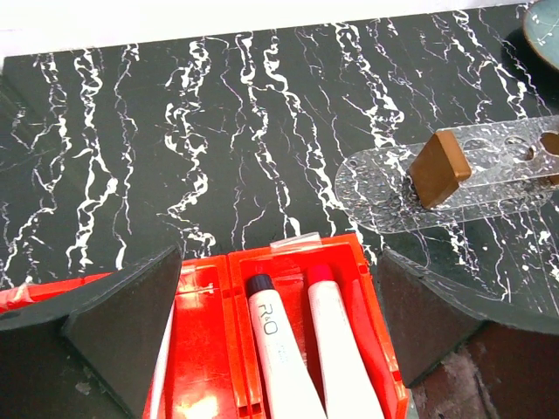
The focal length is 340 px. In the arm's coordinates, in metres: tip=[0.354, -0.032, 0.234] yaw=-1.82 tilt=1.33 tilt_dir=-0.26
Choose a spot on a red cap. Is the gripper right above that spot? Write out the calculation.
Red cap: at (319, 272)
Spot straight below the gripper: (266, 323)
Gap right in the image ≈ 0.051 m
Gap up in the image ≈ 0.050 m
Image right, in the arm's axes = (cos(yaw), sin(yaw)) = (cos(-1.82), sin(-1.82)) = (-0.247, -0.969)
Image up, in the arm's axes = (-sin(yaw), cos(yaw)) = (0.969, -0.247)
Move = gap right × image right + gap up × image up = 0.051 × (-0.247, -0.969) + 0.050 × (0.969, -0.247) = (0.036, -0.062) m
Goal = tip + move = (0.354, -0.032) + (0.036, -0.062) = (0.390, -0.094) m
Length of the move = √(0.036² + (-0.062)²) = 0.072 m
Lined up (within 0.02 m)? 0.072 ≥ 0.02, so no
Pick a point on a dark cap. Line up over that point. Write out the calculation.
Dark cap: at (260, 283)
Spot straight below the gripper: (266, 323)
Gap right in the image ≈ -0.006 m
Gap up in the image ≈ 0.039 m
Image right, in the arm's axes = (cos(yaw), sin(yaw)) = (cos(-1.82), sin(-1.82)) = (-0.247, -0.969)
Image up, in the arm's axes = (-sin(yaw), cos(yaw)) = (0.969, -0.247)
Move = gap right × image right + gap up × image up = -0.006 × (-0.247, -0.969) + 0.039 × (0.969, -0.247) = (0.039, -0.004) m
Goal = tip + move = (0.354, -0.032) + (0.039, -0.004) = (0.393, -0.036) m
Length of the move = √(0.039² + (-0.004)²) = 0.039 m
Already lined up (within 0.02 m)? 0.039 ≥ 0.02, so no
